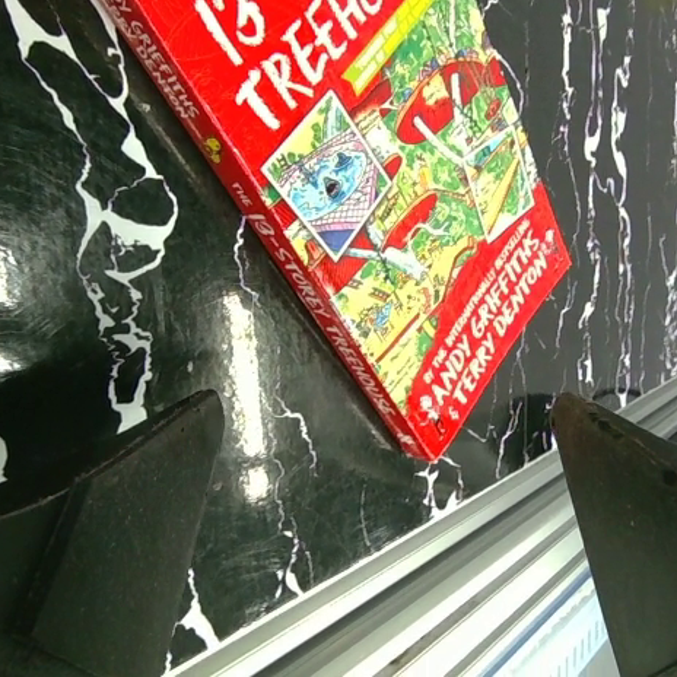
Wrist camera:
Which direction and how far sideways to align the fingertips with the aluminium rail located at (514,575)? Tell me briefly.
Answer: I'd say 2.6 inches to the right.
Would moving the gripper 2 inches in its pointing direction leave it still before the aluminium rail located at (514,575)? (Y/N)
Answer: N
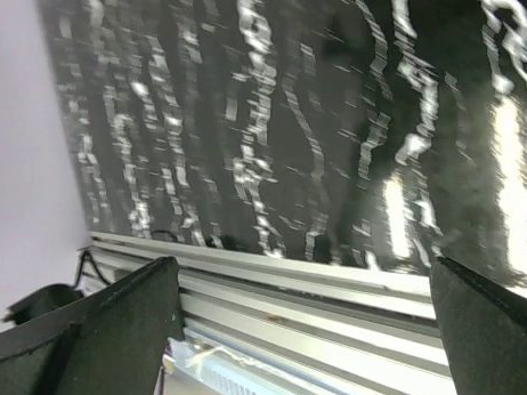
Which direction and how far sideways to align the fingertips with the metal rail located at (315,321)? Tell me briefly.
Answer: I'd say 0.3 inches to the right.
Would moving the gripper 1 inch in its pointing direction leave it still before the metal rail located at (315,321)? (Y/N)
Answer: Y
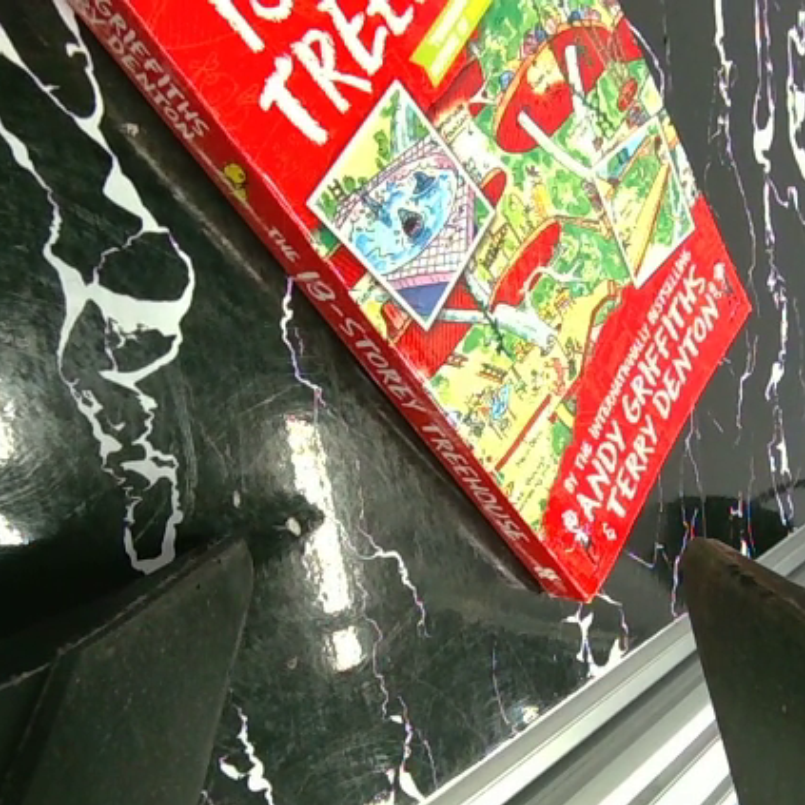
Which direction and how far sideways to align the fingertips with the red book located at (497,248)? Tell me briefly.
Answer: I'd say 0.2 inches to the right.
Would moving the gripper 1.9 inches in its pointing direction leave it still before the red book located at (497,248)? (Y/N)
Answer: Y
